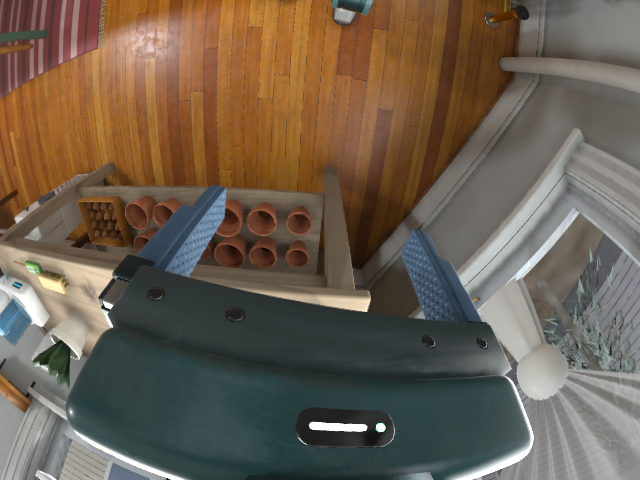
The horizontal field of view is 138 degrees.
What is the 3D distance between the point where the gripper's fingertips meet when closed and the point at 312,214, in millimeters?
836

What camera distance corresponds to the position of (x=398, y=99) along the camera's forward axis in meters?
1.023

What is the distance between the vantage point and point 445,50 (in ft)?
2.876

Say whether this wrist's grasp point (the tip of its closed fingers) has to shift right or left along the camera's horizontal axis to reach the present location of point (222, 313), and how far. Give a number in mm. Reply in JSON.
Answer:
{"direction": "left", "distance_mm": 22}

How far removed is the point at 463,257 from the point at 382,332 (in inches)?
37.76

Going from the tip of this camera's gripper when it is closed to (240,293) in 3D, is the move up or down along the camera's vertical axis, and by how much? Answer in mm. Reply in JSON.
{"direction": "down", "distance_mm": 24}

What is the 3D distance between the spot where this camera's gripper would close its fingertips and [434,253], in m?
0.067

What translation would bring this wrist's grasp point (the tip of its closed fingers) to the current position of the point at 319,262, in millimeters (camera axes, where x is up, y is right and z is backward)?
(-123, -2, -1181)

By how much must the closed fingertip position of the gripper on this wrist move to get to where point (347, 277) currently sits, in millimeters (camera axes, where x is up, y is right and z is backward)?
(-88, 57, -396)

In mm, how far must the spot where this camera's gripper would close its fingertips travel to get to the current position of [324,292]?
338

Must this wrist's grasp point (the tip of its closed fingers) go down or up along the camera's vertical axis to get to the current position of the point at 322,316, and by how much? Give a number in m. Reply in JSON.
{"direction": "down", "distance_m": 0.029}

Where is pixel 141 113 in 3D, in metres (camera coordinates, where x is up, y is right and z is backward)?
(0.637, -0.898, -1.021)

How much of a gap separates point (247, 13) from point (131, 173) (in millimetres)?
1025

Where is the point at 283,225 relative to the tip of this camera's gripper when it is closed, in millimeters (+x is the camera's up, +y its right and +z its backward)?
(45, -140, -858)

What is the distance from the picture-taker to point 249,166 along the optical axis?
120.2 centimetres

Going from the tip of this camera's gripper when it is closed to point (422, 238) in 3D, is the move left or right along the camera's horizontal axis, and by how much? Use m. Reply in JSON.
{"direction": "right", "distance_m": 0.059}

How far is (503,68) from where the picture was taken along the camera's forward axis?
0.865 m

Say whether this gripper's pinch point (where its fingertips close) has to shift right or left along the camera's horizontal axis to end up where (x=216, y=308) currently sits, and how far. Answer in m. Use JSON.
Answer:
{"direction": "left", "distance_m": 0.024}

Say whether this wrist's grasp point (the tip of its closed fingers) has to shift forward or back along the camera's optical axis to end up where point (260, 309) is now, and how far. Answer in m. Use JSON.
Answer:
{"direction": "back", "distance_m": 0.091}

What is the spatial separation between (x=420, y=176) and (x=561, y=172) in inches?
27.93
